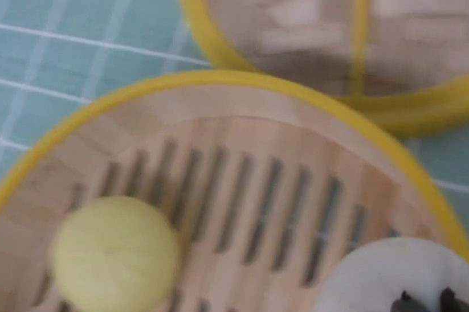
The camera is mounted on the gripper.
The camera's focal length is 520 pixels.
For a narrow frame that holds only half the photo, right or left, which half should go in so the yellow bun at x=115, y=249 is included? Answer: left
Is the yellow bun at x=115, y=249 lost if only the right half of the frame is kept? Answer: yes
